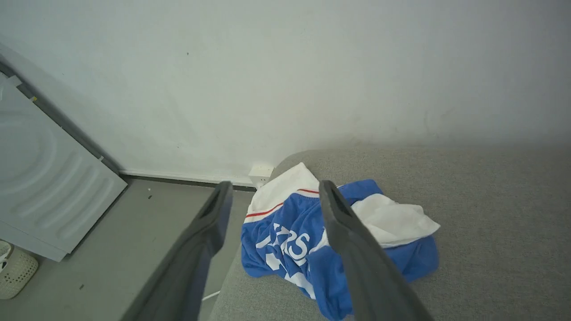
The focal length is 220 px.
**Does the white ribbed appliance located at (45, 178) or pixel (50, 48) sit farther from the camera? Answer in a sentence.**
When the white ribbed appliance located at (45, 178) and pixel (50, 48) are compared by camera distance, the farther is the white ribbed appliance located at (45, 178).

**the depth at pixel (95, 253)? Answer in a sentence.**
The depth at pixel (95, 253) is 0.945 metres.

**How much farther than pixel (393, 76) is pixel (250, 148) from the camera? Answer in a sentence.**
Depth-wise, pixel (250, 148) exceeds pixel (393, 76) by 0.326 metres.

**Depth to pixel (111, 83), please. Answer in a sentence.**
Judging by eye, pixel (111, 83) is 0.736 metres from the camera.

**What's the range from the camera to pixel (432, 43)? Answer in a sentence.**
Pixel (432, 43) sits 0.344 metres from the camera.

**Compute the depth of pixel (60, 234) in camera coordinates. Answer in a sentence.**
Pixel (60, 234) sits 0.928 metres from the camera.

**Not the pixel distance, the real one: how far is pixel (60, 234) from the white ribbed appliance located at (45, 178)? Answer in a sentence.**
The estimated distance from the white ribbed appliance located at (45, 178) to pixel (60, 234) is 0.260 metres.

